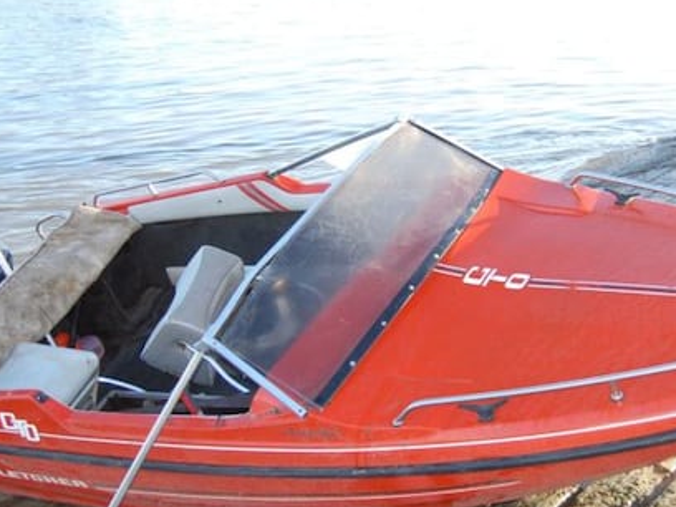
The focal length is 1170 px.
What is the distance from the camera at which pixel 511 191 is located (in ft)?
15.3

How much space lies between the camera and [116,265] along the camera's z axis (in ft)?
19.0

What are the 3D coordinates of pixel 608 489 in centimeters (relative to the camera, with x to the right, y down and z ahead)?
(101, 88, 431)

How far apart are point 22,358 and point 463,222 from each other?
1.97 metres

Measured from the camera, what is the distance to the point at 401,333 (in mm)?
4155

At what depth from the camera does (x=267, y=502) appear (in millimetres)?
4197

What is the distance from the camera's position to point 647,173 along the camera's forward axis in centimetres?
983

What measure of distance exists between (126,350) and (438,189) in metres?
1.91

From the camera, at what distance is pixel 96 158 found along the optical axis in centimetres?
1303

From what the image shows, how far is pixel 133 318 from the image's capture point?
579 centimetres

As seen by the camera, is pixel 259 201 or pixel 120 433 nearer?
pixel 120 433

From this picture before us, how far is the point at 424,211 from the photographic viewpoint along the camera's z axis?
4.52 metres

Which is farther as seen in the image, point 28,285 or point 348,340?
point 28,285

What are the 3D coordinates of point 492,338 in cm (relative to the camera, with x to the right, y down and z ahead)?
(54, 30, 407)

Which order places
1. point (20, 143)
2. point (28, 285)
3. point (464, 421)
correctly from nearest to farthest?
1. point (464, 421)
2. point (28, 285)
3. point (20, 143)

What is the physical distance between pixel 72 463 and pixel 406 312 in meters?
1.44

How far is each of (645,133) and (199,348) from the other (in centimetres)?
962

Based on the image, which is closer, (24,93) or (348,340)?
(348,340)

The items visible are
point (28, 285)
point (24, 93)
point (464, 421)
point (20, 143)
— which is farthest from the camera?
point (24, 93)

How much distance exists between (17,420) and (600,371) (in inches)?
90.0

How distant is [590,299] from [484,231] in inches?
22.0

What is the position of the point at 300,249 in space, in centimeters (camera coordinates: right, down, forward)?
(-14, -1, 432)

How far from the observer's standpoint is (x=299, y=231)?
171 inches
